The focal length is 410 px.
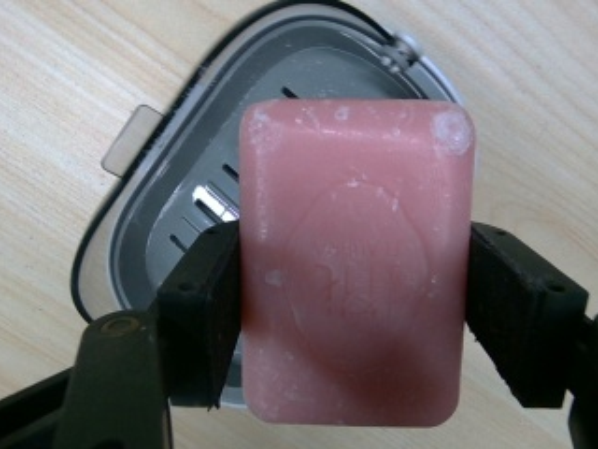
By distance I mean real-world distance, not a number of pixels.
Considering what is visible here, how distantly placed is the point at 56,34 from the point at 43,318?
0.125m

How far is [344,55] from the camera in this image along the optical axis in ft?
0.439

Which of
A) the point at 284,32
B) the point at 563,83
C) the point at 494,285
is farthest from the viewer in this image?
the point at 563,83

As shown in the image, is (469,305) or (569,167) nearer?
(469,305)

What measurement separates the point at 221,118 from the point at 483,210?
4.44 inches

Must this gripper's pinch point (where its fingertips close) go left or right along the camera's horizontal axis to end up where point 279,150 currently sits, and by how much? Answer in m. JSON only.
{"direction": "left", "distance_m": 0.018}

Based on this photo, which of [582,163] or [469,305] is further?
[582,163]

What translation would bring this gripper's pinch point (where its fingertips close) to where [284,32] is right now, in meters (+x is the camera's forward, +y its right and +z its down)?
(0.018, -0.018, -0.068)

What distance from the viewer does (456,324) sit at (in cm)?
8.5

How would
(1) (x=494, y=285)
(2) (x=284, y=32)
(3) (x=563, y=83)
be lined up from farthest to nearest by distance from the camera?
(3) (x=563, y=83) > (2) (x=284, y=32) > (1) (x=494, y=285)

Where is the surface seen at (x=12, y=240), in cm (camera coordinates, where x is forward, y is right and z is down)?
(18.5, -12.7, 0.7)

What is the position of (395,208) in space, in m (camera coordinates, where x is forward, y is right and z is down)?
(0.081, 0.019, -0.003)

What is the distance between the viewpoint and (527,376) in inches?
2.79

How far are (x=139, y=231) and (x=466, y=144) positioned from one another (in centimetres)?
11.4

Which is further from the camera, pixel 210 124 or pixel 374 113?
pixel 210 124

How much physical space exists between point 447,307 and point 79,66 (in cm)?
16.5

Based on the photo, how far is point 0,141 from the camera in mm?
174

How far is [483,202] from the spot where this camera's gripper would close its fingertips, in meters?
0.087

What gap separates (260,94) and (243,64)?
0.042ft

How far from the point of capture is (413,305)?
0.274ft

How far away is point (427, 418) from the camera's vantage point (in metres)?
0.087

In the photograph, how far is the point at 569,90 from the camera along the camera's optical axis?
0.513ft

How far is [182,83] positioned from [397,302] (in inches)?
5.03

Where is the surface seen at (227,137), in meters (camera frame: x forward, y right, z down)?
(0.143, -0.025, -0.030)

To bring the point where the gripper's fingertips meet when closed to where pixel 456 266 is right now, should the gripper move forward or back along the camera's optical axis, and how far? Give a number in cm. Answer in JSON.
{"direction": "back", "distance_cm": 2.9}

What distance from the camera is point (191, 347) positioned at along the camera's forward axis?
0.234 ft

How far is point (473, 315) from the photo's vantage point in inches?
3.43
